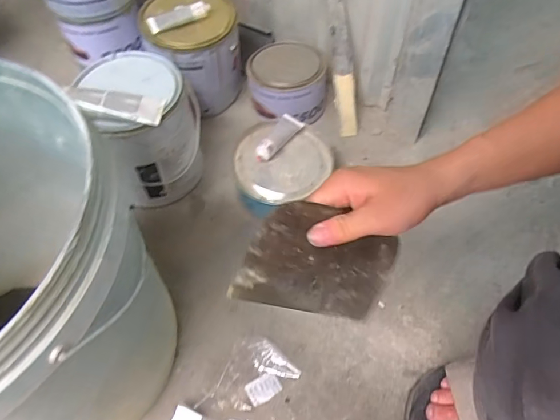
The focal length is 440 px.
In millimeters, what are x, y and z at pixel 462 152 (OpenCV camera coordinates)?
(157, -50, 383)

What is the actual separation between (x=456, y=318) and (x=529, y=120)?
30.7cm

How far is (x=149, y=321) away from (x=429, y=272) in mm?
390

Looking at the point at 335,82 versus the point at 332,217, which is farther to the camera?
the point at 335,82

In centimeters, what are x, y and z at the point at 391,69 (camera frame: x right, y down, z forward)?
(18.3, -23.1, 73.0)

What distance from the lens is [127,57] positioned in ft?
2.095

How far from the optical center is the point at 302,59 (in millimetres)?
765

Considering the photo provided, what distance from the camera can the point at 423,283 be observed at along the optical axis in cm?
62.3

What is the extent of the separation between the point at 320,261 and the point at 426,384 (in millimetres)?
242

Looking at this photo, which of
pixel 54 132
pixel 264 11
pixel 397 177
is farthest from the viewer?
pixel 264 11

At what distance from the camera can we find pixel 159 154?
24.27 inches

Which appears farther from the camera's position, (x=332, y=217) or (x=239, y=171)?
(x=239, y=171)

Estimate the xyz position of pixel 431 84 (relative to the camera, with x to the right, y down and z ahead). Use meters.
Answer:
(0.221, -0.185, 0.650)

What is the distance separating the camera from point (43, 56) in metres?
0.925

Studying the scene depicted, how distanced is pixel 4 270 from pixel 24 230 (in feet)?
0.234

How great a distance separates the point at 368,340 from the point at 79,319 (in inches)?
15.61

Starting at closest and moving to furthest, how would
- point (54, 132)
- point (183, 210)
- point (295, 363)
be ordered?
point (54, 132)
point (295, 363)
point (183, 210)

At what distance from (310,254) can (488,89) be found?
624 mm

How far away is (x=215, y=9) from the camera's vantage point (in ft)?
2.323

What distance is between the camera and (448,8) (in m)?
0.561

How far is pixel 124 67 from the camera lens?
63.5cm

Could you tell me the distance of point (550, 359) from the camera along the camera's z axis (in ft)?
0.536

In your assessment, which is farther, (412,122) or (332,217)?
(412,122)
